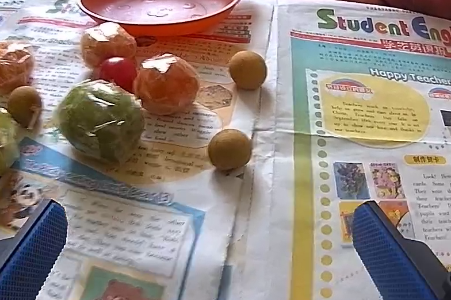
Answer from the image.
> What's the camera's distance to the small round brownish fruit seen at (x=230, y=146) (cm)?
approx. 18.5cm
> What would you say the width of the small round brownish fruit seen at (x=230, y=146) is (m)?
approx. 0.024m
